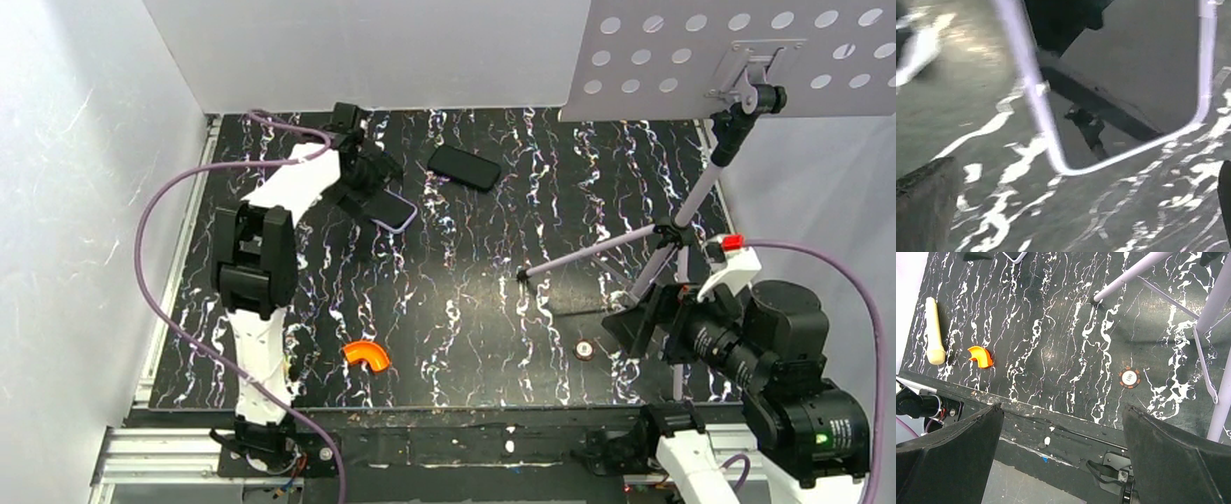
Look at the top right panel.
[request] Depth reading at the lavender case at [1124, 150]? Answer in a sentence.
[reply] The z-distance from the camera to the lavender case at [1124, 150] is 22.6 cm.
[request] quick check: the spot at pixel [1154, 49] or the spot at pixel [1064, 170] closer to cam? Answer in a sentence.
[reply] Between the spot at pixel [1154, 49] and the spot at pixel [1064, 170], the one closer to the camera is the spot at pixel [1154, 49].
[request] Determine the distance from the spot at pixel [1143, 95] to the spot at pixel [1083, 132]. Answer in a sentence.
[reply] The 3D distance between the spot at pixel [1143, 95] and the spot at pixel [1083, 132] comes to 3.2 cm.
[request] Depth reading at the spot at pixel [1223, 9]? Answer in a sentence.
[reply] In camera coordinates, the spot at pixel [1223, 9] has a depth of 18.6 cm.
